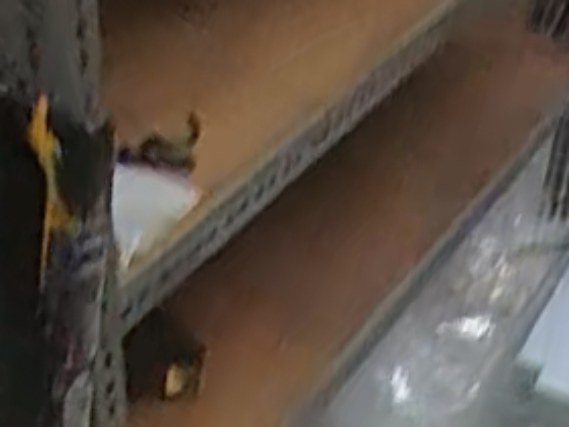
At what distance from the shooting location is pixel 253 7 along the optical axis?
125.4 centimetres

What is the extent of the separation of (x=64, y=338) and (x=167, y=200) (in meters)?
0.23

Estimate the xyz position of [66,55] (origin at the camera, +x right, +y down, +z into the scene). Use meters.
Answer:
(-0.132, -0.095, 0.729)

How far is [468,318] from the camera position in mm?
1644

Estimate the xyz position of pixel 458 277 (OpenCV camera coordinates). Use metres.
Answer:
(0.270, 0.100, 1.814)

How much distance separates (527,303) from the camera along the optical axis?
2027 mm

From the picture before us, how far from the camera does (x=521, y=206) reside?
2030mm

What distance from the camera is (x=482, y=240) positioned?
178.7 cm

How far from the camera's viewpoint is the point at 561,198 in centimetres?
198.4

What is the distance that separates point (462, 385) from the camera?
1609 millimetres

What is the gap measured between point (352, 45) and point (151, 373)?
0.44m

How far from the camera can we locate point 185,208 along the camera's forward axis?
0.95 m

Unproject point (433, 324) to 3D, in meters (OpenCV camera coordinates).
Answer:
(0.211, 0.156, 1.644)

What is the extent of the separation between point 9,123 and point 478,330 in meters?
1.01

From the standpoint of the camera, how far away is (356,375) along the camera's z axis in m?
1.68
